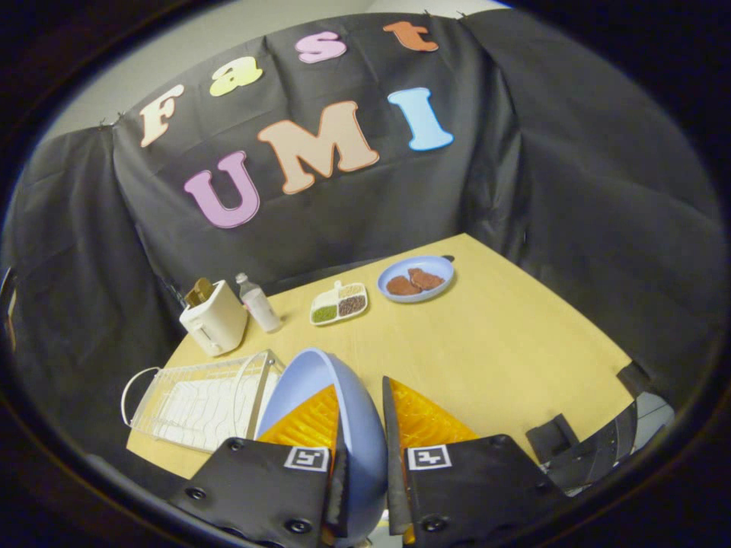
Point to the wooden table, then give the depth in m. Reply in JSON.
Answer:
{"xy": [502, 342], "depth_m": 0.394}

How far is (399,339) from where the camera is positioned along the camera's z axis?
0.496 meters

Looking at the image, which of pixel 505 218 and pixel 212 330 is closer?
pixel 212 330

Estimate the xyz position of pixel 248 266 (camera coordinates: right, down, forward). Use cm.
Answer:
(-48.2, -3.8, 95.1)

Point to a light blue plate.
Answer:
(304, 377)

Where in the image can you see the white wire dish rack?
(205, 403)

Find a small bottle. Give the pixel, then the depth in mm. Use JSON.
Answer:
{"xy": [258, 302], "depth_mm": 609}

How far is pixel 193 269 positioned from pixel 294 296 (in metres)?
0.543

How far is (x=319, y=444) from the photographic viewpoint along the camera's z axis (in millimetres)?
73

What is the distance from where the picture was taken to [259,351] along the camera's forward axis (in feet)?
1.974

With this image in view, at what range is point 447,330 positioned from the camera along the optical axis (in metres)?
0.475

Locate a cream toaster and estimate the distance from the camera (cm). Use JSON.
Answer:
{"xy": [215, 316], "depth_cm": 57.9}

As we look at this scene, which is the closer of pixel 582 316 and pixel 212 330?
pixel 582 316

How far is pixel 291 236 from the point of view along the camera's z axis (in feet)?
2.983

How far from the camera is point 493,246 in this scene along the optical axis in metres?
0.882

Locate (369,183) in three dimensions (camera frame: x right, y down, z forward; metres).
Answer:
(0.014, -0.371, 0.832)

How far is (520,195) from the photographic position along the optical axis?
798 mm

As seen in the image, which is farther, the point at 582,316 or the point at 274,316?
the point at 274,316

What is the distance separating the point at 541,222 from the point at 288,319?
1.010 m

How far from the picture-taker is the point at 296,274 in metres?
0.986

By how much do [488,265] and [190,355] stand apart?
1.026 m

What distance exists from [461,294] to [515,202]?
22.61 inches
